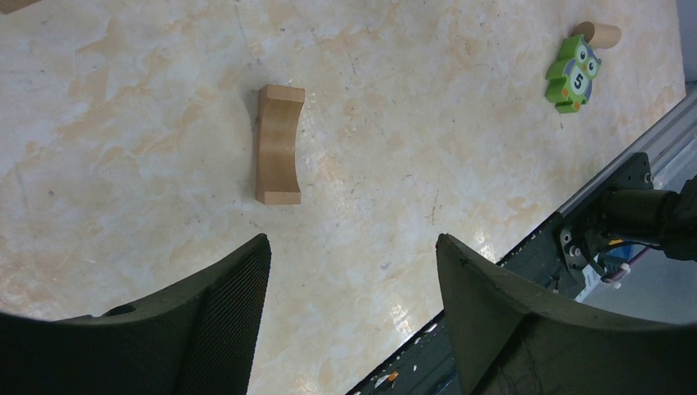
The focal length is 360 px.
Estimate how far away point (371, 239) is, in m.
0.295
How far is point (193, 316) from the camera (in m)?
0.076
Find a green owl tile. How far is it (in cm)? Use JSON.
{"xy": [572, 72], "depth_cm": 36.4}
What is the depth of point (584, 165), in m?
0.422
